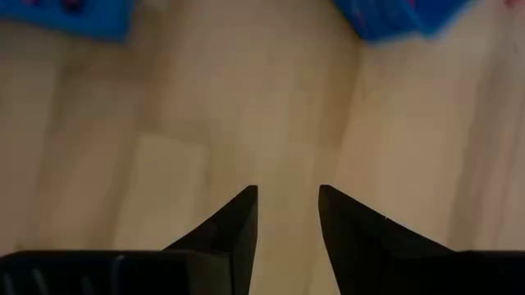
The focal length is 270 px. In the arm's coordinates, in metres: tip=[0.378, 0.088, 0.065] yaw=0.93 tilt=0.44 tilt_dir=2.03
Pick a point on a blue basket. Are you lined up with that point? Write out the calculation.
Blue basket: pixel (99, 20)
Going straight down, the gripper lands at: (258, 179)
Error right in the picture: about -0.096 m
Error up in the picture: about 0.094 m
Picture right, in the arm's axes = (cos(yaw), sin(yaw)) = (cos(0.93), sin(0.93)) = (0.598, 0.802)
Picture up, in the arm's axes = (-sin(yaw), cos(yaw)) = (-0.802, 0.598)
Move = error right * picture right + error up * picture up = -0.096 * (0.598, 0.802) + 0.094 * (-0.802, 0.598) = (-0.133, -0.021) m
Goal = tip + move = (0.378, 0.088) + (-0.133, -0.021) = (0.245, 0.067) m
Length of the move = sqrt((-0.133)^2 + (-0.021)^2) = 0.135 m
Lined up (within 0.02 m)? 0.135 >= 0.02, so no
